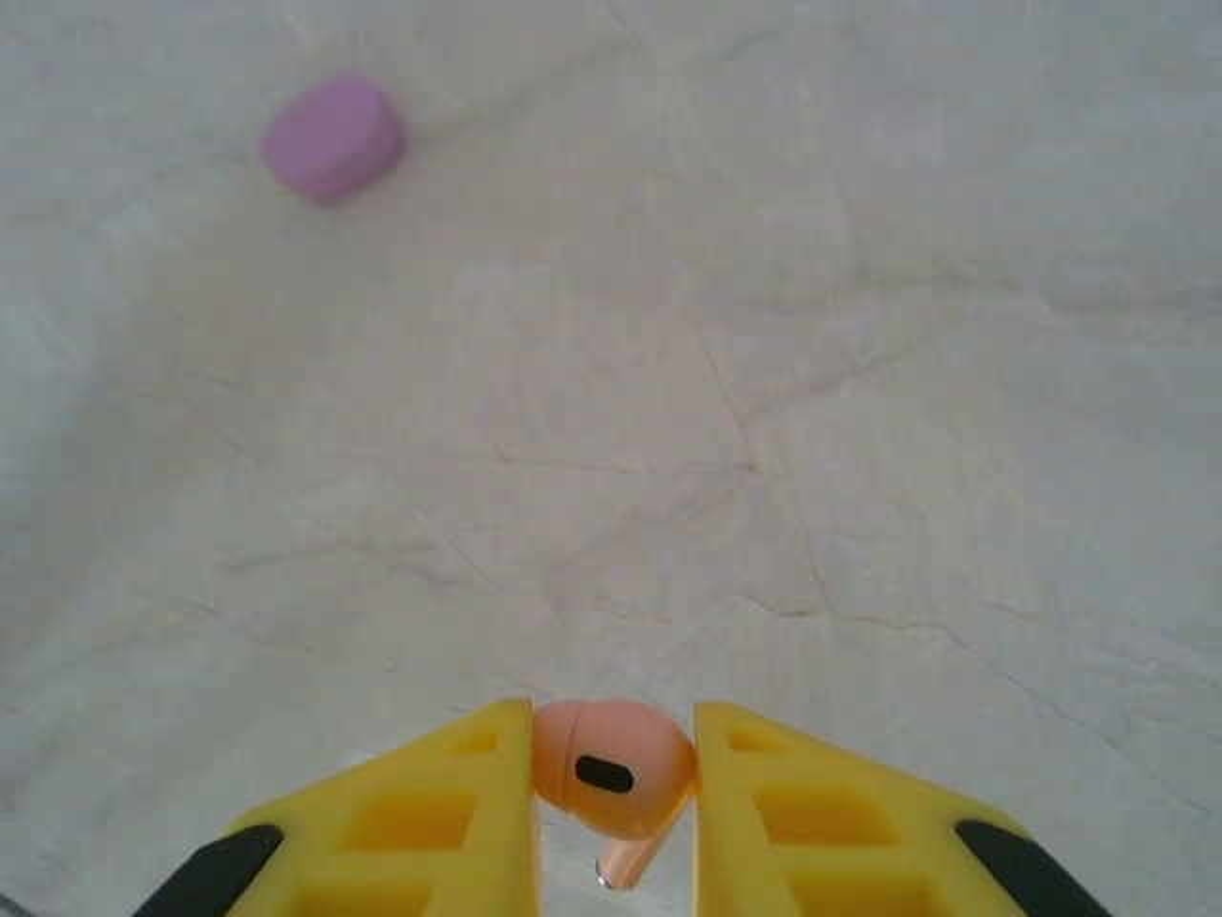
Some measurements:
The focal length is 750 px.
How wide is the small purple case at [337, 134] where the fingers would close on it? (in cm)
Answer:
5.7 cm
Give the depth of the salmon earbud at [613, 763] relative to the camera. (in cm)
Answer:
8.3 cm
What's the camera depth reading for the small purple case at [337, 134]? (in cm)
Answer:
31.5 cm
